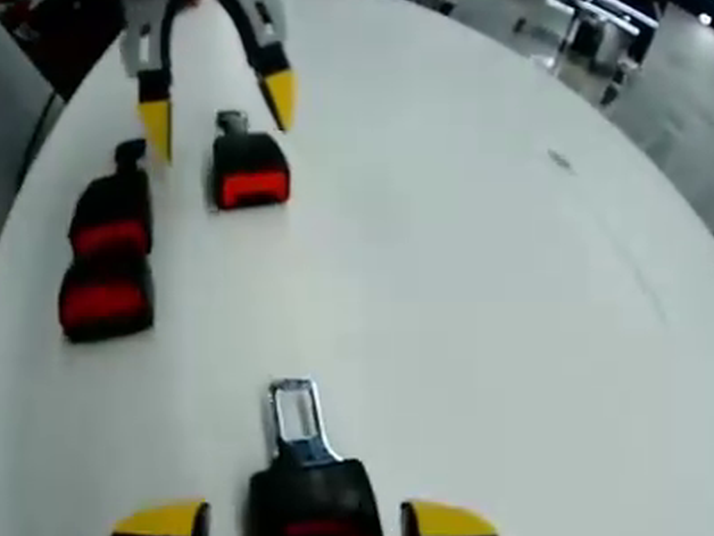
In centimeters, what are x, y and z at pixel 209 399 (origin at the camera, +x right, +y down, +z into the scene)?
(-6.9, 6.1, 16.1)

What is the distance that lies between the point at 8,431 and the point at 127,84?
0.453 metres

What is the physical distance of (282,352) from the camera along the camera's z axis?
0.187 m

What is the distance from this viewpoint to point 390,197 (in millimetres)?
295

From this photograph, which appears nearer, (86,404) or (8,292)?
(86,404)

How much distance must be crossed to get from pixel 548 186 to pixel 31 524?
0.521 metres

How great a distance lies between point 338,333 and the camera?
0.202 metres

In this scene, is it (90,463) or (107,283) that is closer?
(90,463)

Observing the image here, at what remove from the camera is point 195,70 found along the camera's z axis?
17.27 inches

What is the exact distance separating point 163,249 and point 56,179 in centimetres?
15.8

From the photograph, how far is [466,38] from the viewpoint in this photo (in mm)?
1011

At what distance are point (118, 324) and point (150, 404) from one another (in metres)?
0.045

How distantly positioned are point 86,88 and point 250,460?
53.7cm

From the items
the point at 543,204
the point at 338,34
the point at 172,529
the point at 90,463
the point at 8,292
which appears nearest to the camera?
the point at 172,529

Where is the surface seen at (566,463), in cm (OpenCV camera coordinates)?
(13.1, 10.6, 17.8)

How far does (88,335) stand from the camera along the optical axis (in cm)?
15.7

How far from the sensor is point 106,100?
1.179ft

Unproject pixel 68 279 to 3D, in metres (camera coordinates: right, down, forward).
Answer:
(-0.145, -0.001, 0.152)

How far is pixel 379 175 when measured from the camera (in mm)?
312

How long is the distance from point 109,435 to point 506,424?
0.208 meters

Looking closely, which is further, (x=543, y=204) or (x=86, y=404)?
(x=543, y=204)

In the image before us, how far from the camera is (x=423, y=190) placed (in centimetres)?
31.3

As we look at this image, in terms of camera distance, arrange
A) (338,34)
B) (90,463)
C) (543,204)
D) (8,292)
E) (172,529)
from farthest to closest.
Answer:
(338,34)
(543,204)
(8,292)
(90,463)
(172,529)
